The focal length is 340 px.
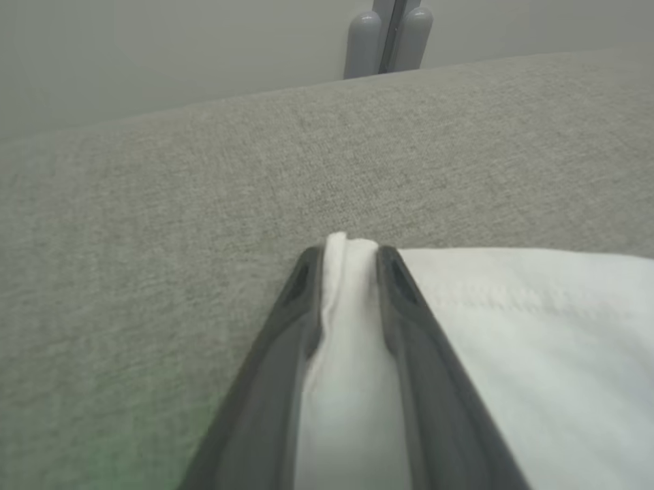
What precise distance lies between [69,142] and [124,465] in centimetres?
10.7

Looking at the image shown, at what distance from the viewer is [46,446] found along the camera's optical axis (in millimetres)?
71

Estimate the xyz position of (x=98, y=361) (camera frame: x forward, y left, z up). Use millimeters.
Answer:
(79, 51, -26)

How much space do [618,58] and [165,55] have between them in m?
0.37

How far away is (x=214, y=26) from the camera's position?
0.33 m

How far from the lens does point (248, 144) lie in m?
0.12

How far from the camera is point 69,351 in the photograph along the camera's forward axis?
3.18 inches

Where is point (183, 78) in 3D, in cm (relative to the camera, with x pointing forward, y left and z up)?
(35.6, 15.0, 17.5)

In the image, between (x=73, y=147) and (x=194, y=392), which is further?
(x=73, y=147)

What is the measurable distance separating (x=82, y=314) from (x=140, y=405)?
2.8cm

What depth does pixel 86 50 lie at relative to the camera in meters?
0.31

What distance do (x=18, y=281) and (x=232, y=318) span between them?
5.7cm

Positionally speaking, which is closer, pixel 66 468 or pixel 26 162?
pixel 66 468

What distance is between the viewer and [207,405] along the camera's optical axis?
7.5cm

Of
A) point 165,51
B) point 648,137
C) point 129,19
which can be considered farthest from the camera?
point 165,51

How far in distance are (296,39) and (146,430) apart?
15.95 inches

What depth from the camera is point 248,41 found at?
13.98 inches

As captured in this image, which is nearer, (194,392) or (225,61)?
(194,392)

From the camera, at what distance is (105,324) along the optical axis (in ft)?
0.28

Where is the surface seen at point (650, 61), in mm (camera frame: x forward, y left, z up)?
(154, -174, 99)

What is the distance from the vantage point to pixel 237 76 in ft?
1.23

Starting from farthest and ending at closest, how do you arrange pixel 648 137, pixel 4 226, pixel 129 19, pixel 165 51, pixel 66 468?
pixel 165 51 > pixel 129 19 > pixel 648 137 > pixel 4 226 > pixel 66 468
